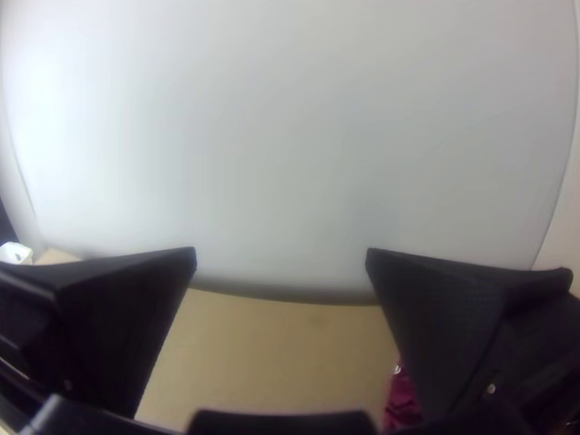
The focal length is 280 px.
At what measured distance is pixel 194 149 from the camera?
536 mm

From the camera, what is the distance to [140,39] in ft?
1.413

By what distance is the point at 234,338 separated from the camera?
1.547ft

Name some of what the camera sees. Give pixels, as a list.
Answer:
- white basket (13, 253)

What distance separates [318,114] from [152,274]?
0.443 meters

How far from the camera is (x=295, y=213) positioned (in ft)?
1.872

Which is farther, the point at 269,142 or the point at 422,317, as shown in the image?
the point at 269,142

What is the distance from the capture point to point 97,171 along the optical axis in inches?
24.47

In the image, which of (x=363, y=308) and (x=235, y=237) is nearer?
(x=363, y=308)

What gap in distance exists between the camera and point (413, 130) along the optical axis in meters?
0.444

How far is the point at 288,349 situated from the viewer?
450mm

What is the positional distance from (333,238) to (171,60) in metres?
0.501

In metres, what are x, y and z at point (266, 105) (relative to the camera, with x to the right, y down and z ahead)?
(-0.042, -0.201, 0.467)

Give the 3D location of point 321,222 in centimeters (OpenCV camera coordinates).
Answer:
(6.6, 1.1, 57.2)

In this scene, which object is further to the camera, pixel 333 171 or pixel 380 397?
pixel 333 171

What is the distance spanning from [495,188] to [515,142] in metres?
0.109

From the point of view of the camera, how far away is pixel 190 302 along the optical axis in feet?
1.798

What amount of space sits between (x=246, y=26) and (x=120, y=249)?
73.4cm
